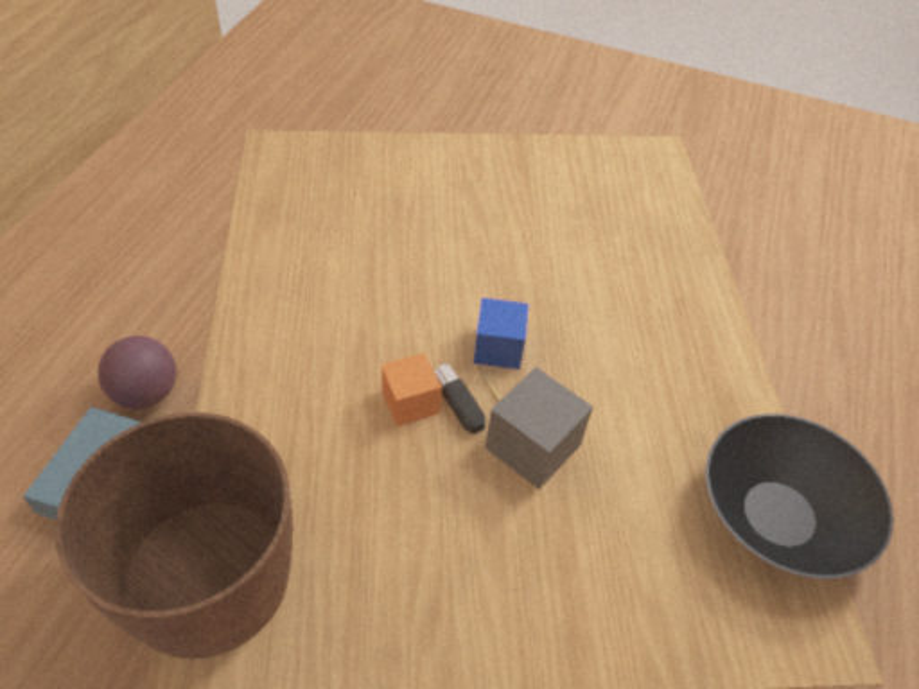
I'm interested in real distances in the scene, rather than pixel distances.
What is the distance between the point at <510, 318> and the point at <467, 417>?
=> about 3 inches
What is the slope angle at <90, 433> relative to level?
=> about 0°
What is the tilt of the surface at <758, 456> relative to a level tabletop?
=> about 41°
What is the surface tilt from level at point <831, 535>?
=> about 40°
